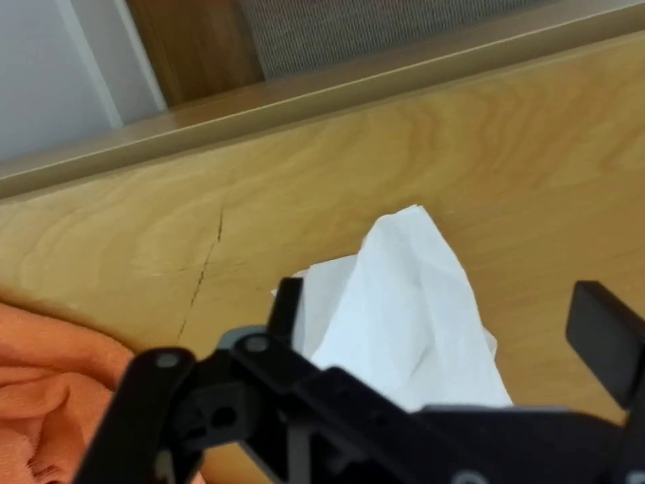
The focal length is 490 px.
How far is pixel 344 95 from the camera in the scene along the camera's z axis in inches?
11.32

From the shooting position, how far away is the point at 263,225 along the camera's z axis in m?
0.295

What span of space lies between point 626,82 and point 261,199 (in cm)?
19.9

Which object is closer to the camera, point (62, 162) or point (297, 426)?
point (297, 426)

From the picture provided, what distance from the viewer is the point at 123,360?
33.5 centimetres

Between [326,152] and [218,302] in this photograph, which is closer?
[326,152]

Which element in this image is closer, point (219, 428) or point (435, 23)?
point (219, 428)

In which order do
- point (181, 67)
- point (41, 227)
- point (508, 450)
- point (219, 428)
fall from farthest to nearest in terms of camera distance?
point (181, 67) > point (41, 227) > point (219, 428) > point (508, 450)

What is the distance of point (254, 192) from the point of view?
0.286m

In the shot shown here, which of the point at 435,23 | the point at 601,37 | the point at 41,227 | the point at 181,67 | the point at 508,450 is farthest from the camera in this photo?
the point at 181,67

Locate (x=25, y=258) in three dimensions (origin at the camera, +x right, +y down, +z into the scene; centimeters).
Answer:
(-19.1, 1.1, 32.6)

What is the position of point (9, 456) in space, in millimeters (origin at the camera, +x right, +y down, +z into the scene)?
(-189, 129, 306)

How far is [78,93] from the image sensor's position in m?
0.781

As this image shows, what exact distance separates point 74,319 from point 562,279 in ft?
1.036

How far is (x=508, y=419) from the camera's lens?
0.092 meters

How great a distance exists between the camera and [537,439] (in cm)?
8.6

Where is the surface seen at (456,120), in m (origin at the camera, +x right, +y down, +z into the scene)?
(0.070, -0.063, 0.255)

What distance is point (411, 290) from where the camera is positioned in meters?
0.272

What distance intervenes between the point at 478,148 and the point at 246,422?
198mm

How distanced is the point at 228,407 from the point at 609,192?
23.8 cm

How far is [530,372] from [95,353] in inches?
11.33

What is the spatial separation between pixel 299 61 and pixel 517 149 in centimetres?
75.2

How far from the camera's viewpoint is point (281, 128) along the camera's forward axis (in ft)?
0.916
